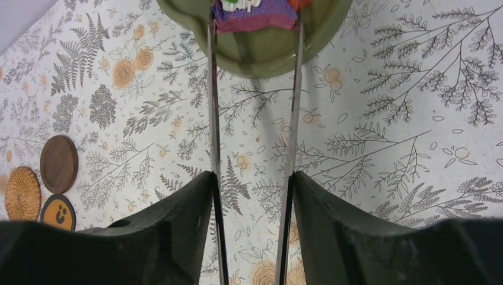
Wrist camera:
Determine where the purple cake lies with respect to the gripper's fingertips, reporting x, y, z in m with camera axes x right, y up, z backward. -> (0.018, 0.126, -0.062)
